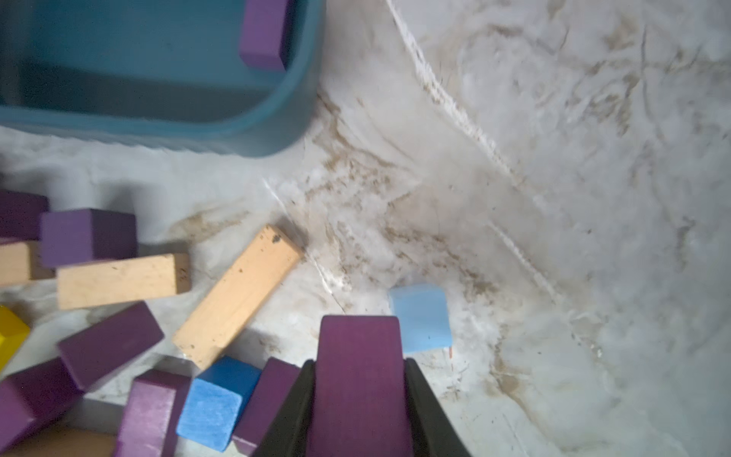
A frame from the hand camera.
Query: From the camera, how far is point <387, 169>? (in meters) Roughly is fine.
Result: 0.18
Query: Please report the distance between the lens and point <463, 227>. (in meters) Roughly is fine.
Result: 0.18
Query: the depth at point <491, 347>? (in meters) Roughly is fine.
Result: 0.17
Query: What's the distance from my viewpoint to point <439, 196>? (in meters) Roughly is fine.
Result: 0.18
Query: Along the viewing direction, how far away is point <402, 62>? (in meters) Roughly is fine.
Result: 0.19
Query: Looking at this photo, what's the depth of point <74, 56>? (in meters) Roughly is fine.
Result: 0.18
